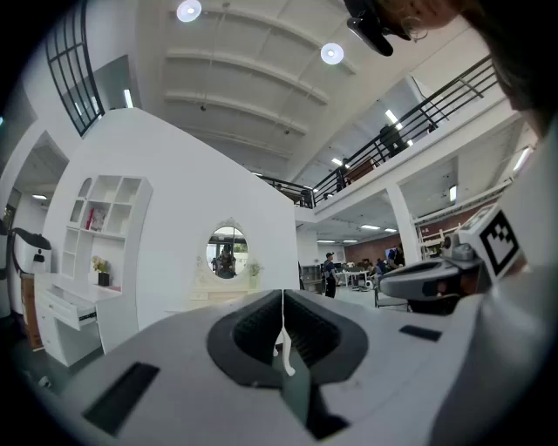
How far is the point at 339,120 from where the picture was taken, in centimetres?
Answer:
339.9cm
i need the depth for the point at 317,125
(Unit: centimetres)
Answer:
425.5cm
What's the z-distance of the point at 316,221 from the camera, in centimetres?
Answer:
408.2cm
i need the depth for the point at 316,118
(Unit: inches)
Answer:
167.5in
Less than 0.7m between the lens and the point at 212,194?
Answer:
nope
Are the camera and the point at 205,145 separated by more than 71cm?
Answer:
yep
